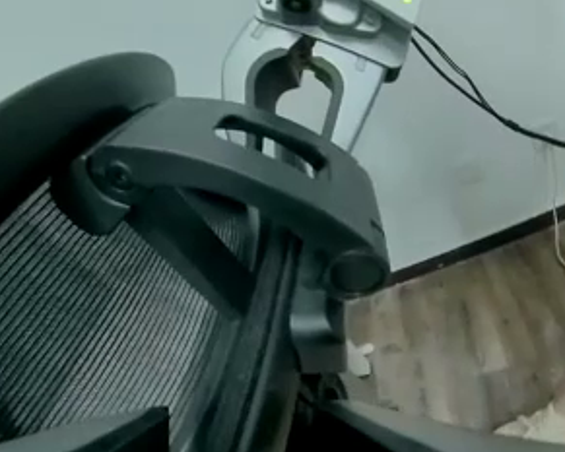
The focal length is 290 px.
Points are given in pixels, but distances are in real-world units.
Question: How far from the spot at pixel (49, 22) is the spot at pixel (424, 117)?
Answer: 1.182 meters or so.

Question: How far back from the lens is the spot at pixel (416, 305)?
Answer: 1.232 meters.

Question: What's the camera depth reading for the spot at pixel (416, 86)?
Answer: Somewhere near 0.851 meters.

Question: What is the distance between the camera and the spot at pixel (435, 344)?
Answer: Somewhere near 1.054 meters.

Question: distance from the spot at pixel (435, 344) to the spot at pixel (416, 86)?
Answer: About 0.913 meters.

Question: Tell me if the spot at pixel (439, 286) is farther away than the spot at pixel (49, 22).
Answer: Yes.

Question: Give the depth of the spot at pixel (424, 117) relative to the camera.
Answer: Roughly 0.911 meters.

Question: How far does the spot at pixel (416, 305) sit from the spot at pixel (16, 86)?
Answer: Estimated: 1.785 meters.

